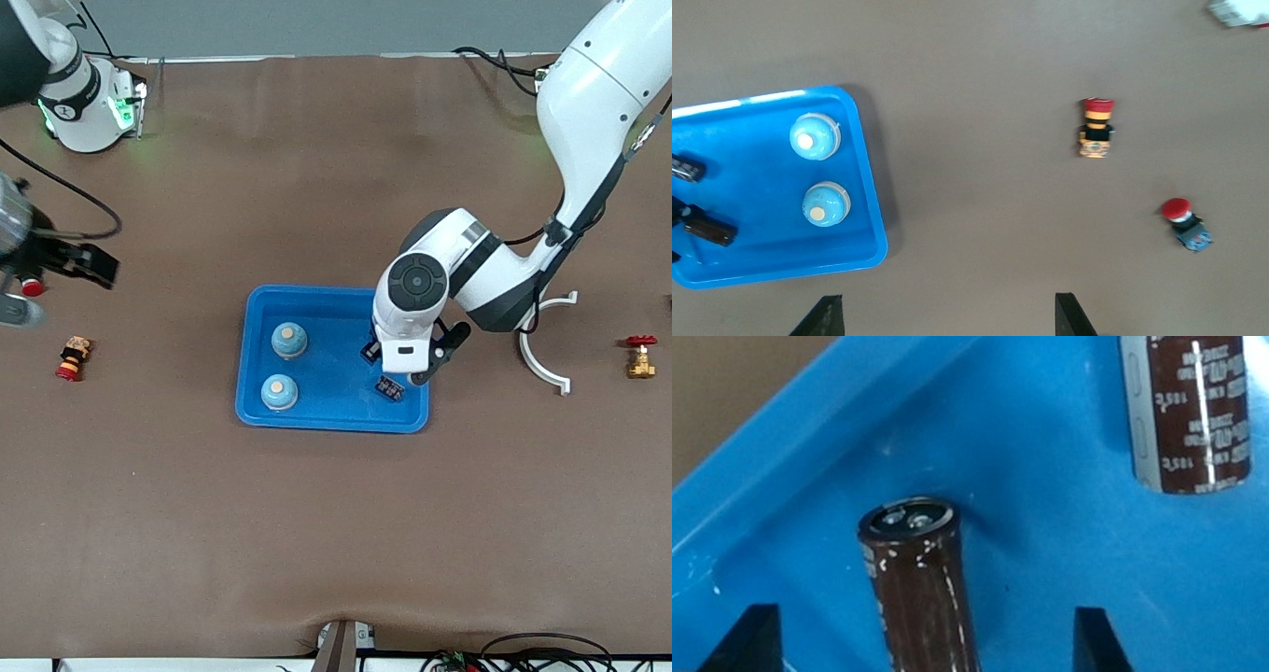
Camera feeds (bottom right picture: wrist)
How far is the fingertip position from the tray @ x=930, y=364? Answer: roughly 76 mm
How far must the end effector travel sideways and vertically to aim directly at the dark brown capacitor @ x=923, y=613? Answer: left 1 mm, up 6 mm
In the approach direction, what's the distance between the fingertips and the dark brown capacitor @ x=923, y=613? Answer: roughly 10 mm
